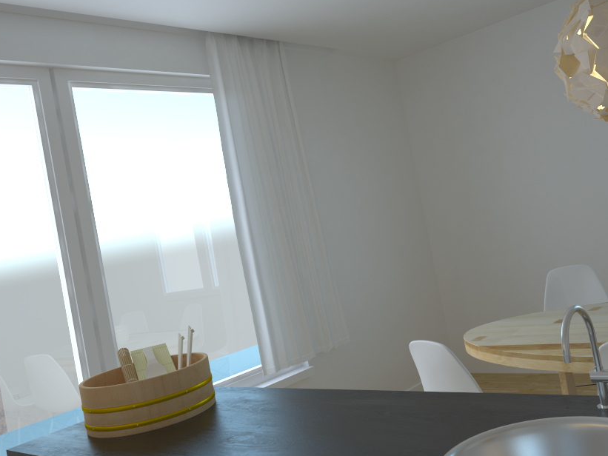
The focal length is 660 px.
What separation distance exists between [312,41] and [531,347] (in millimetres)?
2659

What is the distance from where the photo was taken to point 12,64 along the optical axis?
3.21 metres

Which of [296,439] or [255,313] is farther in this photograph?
[255,313]

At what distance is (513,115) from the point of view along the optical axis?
4.90m

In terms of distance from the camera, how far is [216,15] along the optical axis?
3706 millimetres

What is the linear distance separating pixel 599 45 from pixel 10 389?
2.93 metres

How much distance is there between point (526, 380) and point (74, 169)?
353 centimetres

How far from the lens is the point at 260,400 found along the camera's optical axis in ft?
6.27

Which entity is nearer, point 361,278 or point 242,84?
point 242,84

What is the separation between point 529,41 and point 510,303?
2.01 metres

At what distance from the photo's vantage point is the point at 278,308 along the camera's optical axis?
13.2 ft

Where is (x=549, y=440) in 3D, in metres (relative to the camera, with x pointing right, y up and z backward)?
(0.47, -0.41, -1.26)

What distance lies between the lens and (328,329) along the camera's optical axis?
4.28 metres

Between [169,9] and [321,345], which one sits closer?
[169,9]

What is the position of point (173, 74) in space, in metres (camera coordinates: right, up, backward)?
(-0.77, 0.91, -3.88)

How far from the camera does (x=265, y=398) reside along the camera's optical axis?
6.28 ft

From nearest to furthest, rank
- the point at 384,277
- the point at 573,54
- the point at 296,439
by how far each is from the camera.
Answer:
1. the point at 296,439
2. the point at 573,54
3. the point at 384,277

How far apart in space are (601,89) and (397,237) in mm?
2735

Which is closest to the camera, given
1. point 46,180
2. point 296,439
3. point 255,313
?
point 296,439

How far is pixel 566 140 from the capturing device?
465 cm

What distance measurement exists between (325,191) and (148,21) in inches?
67.0

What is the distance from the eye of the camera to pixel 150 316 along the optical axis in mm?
3613

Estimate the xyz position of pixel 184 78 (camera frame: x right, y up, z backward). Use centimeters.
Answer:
(-72, 91, -396)
